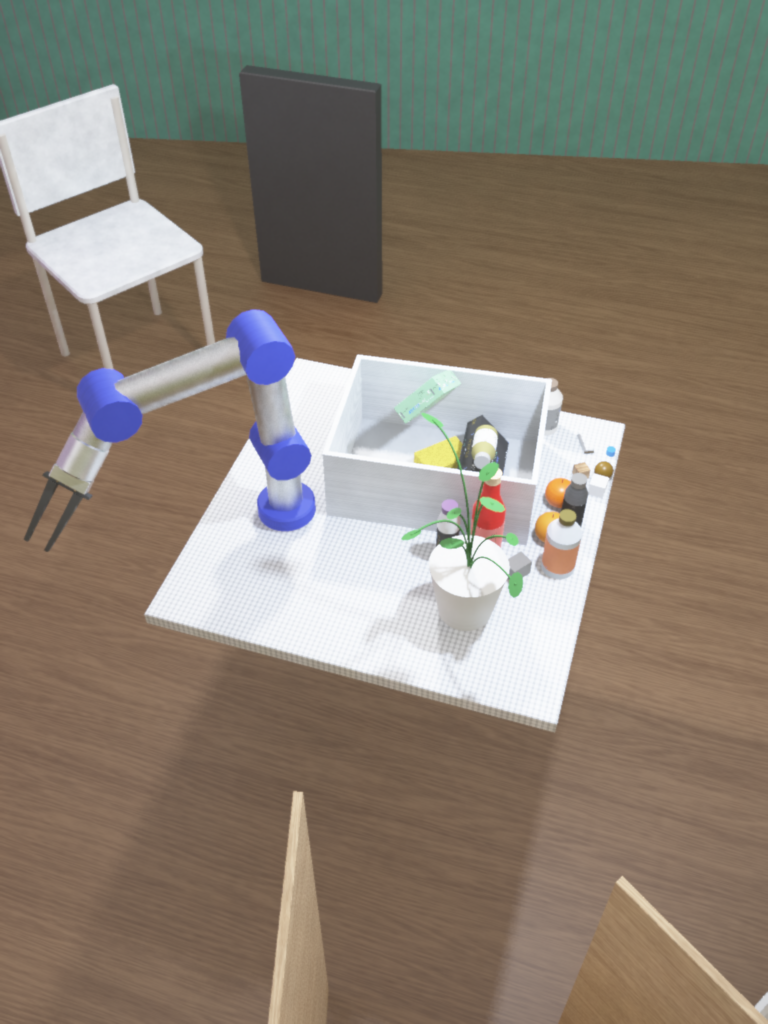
Where along the depth axis is the surface at (518, 454), counting from the camera? Use m. Answer in a sentence.
=> Along the camera's viewing axis, the surface at (518, 454) is 2.12 m out.
Does the camera see the surface at (210, 488) at a greater distance than the cube located at (598, 486)? (yes/no)
=> yes
depth of the box located at (427, 395)
Use m. Answer in a sentence.
=> Relative to the camera, the box located at (427, 395) sits at a depth of 1.89 m.
Can you tell me whether the surface at (353, 378) or the surface at (148, 410) is closer to the camera? Answer in a sentence.
=> Comparing the surface at (353, 378) and the surface at (148, 410), the smaller distance from the camera belongs to the surface at (148, 410).
Of the surface at (615, 497) and the block located at (519, 564), is the latter farther from the camera? (yes/no)
=> no
Work out how far the surface at (395, 364) is from the camera's viewpoint. Use m. Answer in a sentence.
=> The surface at (395, 364) lies at roughly 2.07 m from the camera.
Depth estimate for the surface at (572, 570), please. Use m. Answer in a sentence.
=> The distance between the lens and the surface at (572, 570) is 1.89 m.
